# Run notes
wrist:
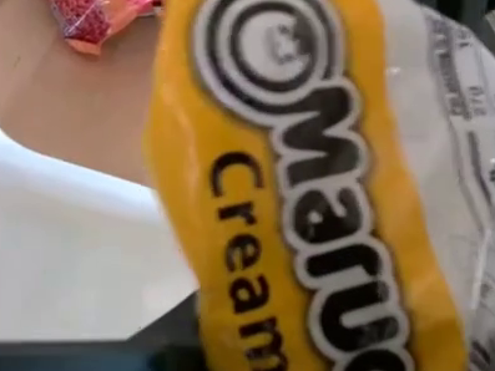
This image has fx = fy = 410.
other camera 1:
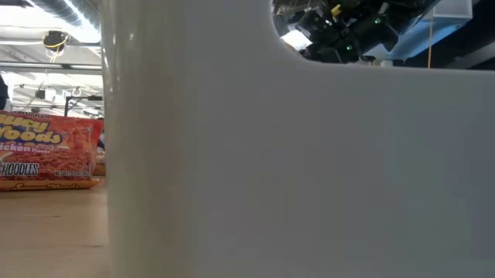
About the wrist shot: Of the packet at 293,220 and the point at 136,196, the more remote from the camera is the point at 136,196.
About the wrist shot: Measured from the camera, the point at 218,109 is 5 cm away.
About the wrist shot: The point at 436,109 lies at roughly 5 cm from the camera.
